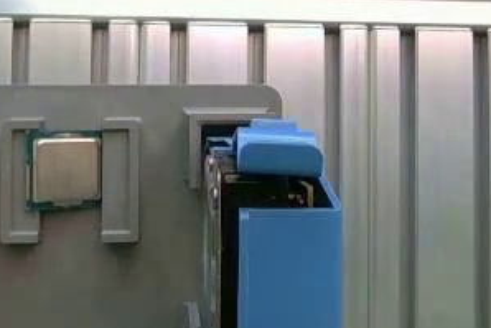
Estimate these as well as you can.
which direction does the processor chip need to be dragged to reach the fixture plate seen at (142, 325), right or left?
Right
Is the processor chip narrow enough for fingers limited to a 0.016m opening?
Nope
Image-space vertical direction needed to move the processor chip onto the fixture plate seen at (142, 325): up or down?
Down
